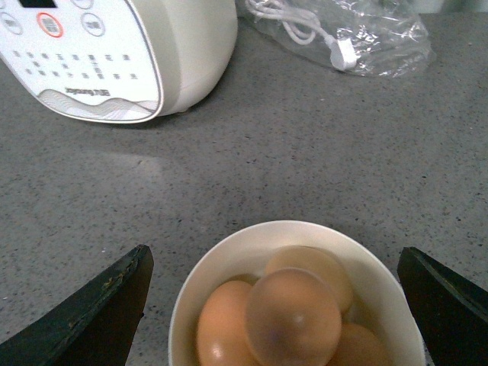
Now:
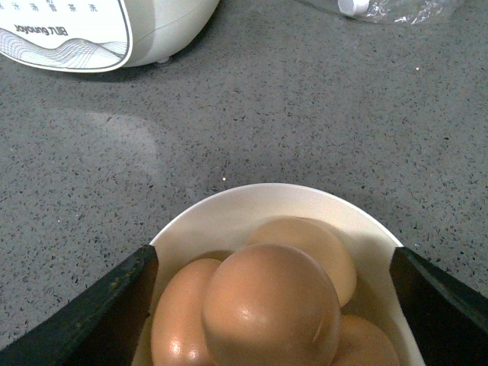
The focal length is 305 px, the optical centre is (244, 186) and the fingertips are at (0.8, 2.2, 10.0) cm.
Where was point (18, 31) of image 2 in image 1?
[67, 92]
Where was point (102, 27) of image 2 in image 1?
[139, 89]
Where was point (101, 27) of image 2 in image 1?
[138, 90]
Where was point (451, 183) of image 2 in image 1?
[428, 215]
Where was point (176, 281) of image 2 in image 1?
[213, 299]
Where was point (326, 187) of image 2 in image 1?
[326, 219]
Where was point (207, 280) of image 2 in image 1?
[239, 298]
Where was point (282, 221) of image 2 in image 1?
[294, 250]
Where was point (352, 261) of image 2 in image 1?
[349, 280]
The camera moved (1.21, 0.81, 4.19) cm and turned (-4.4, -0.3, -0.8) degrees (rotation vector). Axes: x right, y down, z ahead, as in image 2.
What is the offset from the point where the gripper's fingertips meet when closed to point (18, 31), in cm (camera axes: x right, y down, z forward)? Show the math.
In image 1: (67, 92)
Lens distortion: small
Corrected for the turn = (67, 92) rotated by (4.4, 0.3, 0.8) degrees = (66, 63)
Shift in x = 66 - 18 = 48 px
Pixels from centre = 66 - 244 = -178 px
Depth = (focal length × move right - pixels from centre × move ahead) / shift = (305 × 1.21 - (-178) × 4.19) / 48 = (369.05 - (-745.82)) / 48 = 1114.87 / 48 = 23.2 cm
Right of the camera ≈ -17.4 cm
Down from the camera ≈ -11.9 cm
Offset = (right, down, depth) - fingertips = (-17.4, -11.9, 23.2) - (0.8, 2.2, 10.0) = (-18.2, -14.1, 13.2) cm
Between the fingers? no
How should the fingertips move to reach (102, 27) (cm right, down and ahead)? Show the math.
In image 1: (139, 89)
Lens distortion: small
Corrected for the turn = (139, 89) rotated by (4.4, 0.3, 0.8) degrees = (139, 61)
Shift in x = 139 - 102 = 37 px
Pixels from centre = 139 - 244 = -105 px
Depth = (focal length × move right - pixels from centre × move ahead) / shift = (305 × 1.21 - (-105) × 4.19) / 37 = (369.05 - (-439.95)) / 37 = 809 / 37 = 21.9 cm
Right of the camera ≈ -10.4 cm
Down from the camera ≈ -11.6 cm
Offset = (right, down, depth) - fingertips = (-10.4, -11.6, 21.9) - (0.8, 2.2, 10.0) = (-11.2, -13.8, 11.9) cm
Between the fingers? no
